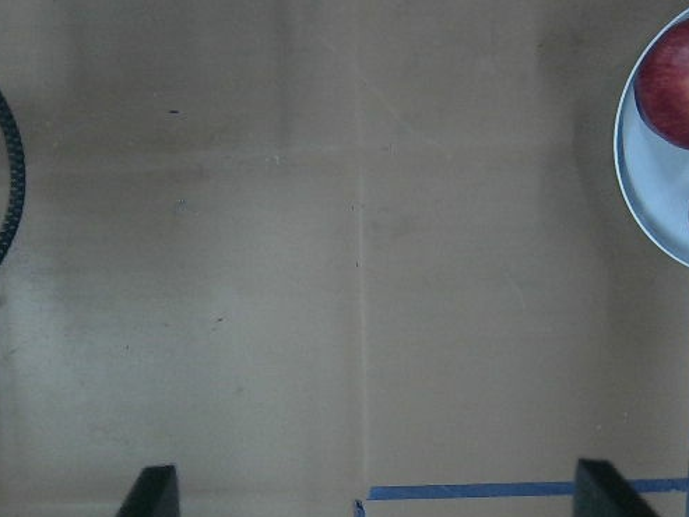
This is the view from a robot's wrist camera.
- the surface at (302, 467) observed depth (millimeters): 454
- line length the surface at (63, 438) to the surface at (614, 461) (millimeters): 382
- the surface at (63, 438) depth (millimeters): 445
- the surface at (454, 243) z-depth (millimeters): 434
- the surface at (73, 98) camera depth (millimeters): 412
